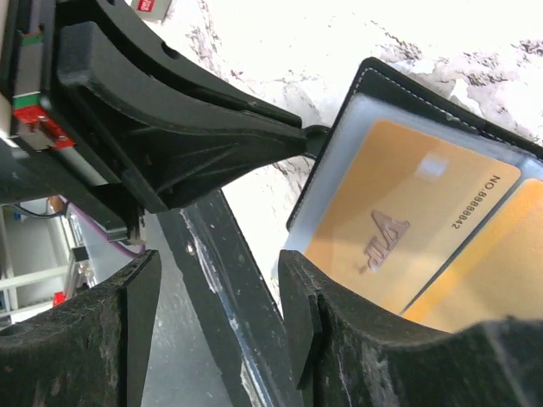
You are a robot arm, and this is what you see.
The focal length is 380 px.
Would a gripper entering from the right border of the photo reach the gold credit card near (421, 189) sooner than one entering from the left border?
yes
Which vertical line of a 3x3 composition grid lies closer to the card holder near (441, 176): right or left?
right
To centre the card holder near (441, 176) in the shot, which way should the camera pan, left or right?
right
